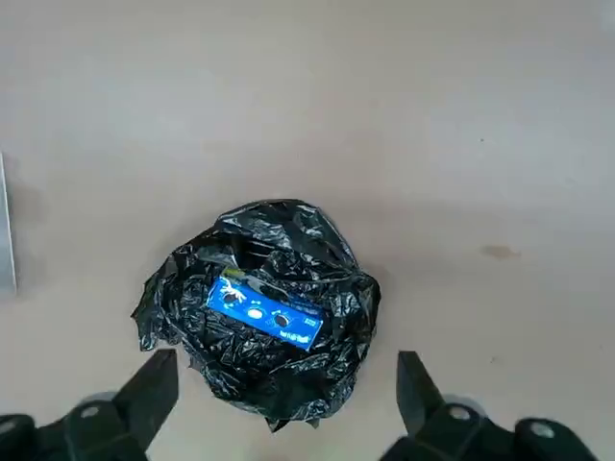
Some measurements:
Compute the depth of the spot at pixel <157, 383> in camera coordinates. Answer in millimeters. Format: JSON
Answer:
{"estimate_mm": 123}
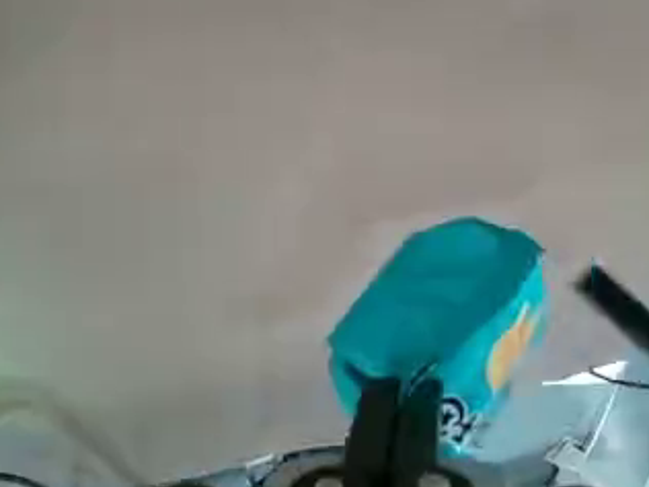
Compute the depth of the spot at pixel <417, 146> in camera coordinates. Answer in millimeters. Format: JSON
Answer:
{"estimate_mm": 667}
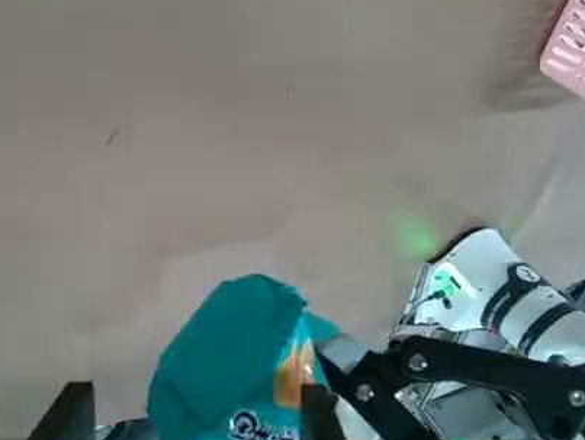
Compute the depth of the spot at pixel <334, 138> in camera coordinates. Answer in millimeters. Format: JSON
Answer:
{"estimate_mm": 715}
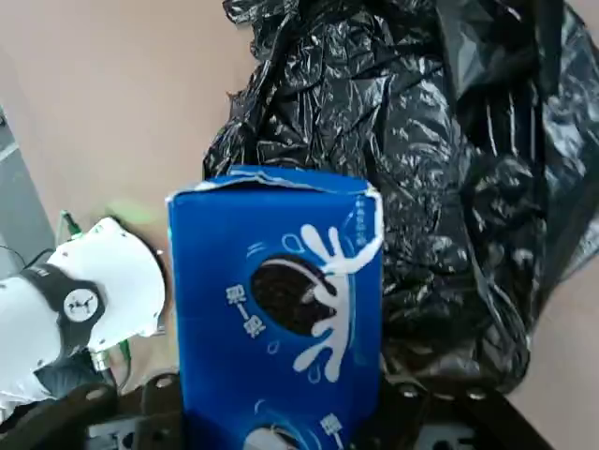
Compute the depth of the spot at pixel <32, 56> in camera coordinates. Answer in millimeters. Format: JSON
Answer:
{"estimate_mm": 536}
